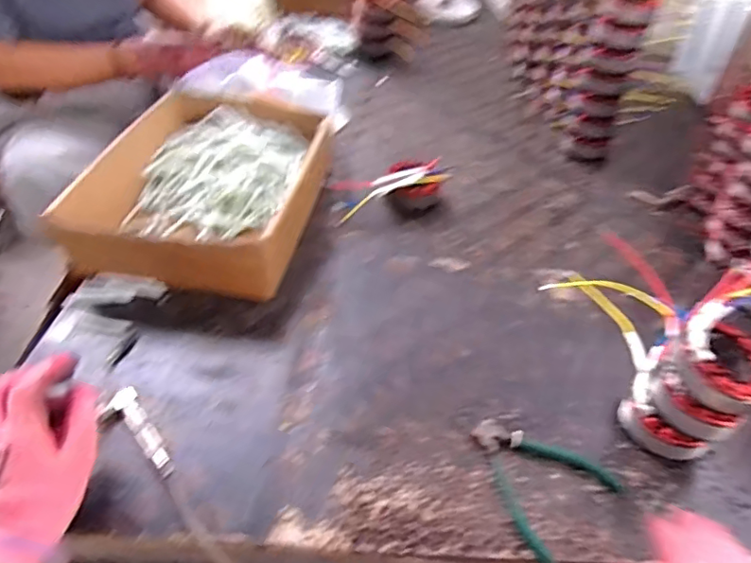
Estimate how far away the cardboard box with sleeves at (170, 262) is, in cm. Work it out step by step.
Endpoints: (44, 211), (313, 211)
Actual size ≈ 36.2 cm
Size in pixels = 313 - 44 = 269 px
Focal length ≈ 540 px
Depth = focal length · actual size / size in pixels = 540 · 36.2 / 269 = 72.7 cm
